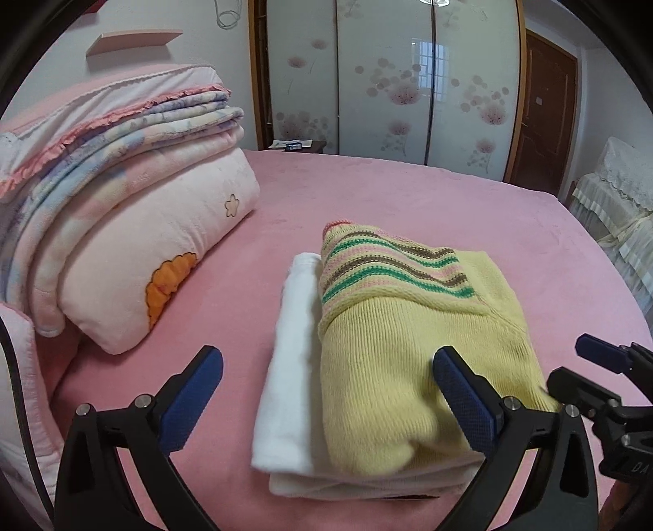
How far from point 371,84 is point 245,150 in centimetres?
103.2

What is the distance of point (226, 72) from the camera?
3.904 feet

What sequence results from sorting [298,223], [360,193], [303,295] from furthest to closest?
[360,193], [298,223], [303,295]

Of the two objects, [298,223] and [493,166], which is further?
[493,166]

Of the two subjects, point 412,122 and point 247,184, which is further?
point 412,122

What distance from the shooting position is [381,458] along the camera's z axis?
86 mm

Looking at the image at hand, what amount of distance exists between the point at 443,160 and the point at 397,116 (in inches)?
19.32

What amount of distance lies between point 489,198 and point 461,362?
3.569ft

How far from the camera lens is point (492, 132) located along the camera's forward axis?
4.438 feet

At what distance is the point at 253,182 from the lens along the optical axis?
658 millimetres

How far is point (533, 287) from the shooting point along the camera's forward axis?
0.469 metres

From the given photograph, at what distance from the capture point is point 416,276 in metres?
0.158

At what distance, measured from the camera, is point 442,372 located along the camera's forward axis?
0.319ft

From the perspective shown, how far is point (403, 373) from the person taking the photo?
10.6cm

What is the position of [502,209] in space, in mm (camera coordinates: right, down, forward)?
(714, -271, 802)

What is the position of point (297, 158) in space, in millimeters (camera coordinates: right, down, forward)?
(-145, -622, 1209)

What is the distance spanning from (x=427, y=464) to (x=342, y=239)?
0.162m

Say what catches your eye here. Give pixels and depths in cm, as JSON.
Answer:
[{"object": "folded white garment", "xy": [292, 367], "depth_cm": 16.3}, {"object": "pillow", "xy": [134, 253], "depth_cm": 33.0}, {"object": "folded yellow knit sweater", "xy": [412, 351], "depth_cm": 11.2}, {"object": "bed", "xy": [408, 204], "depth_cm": 80.1}]
